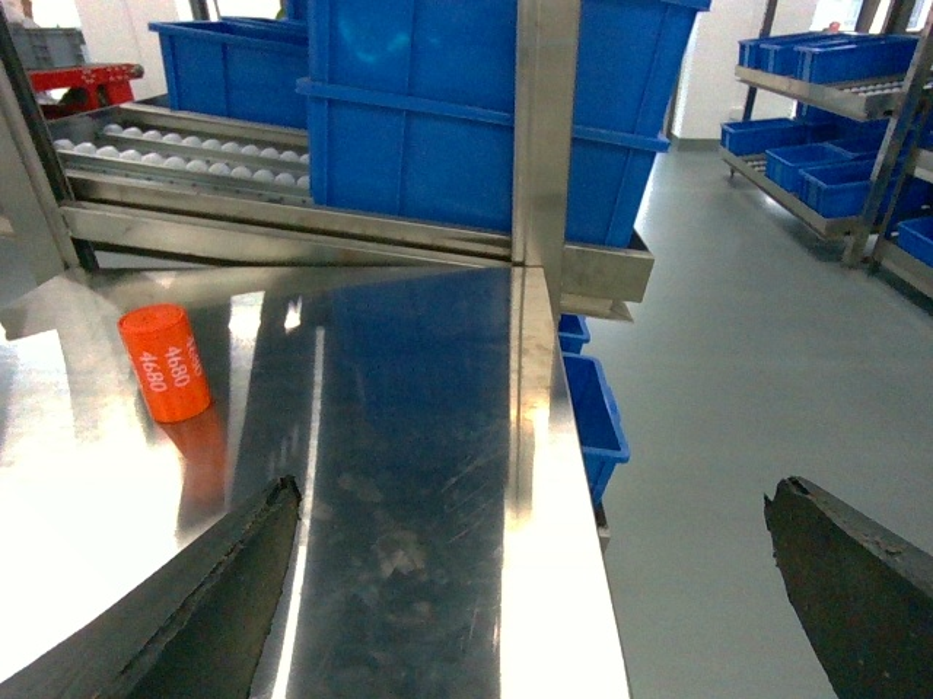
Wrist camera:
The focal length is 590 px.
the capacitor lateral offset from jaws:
24.5cm to the left
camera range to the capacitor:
43.5cm
